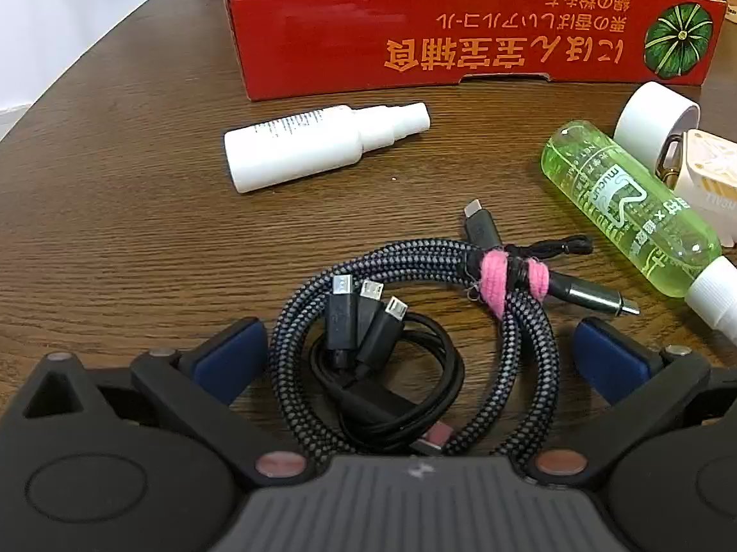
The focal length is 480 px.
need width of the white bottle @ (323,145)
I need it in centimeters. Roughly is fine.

Somewhere near 3 cm.

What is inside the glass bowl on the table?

There is no glass bowl on the table; the things on it include cables, bottles and a box.

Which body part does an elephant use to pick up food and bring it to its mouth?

Its trunk

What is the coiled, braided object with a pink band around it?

A charging cable

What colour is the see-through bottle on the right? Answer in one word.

Green

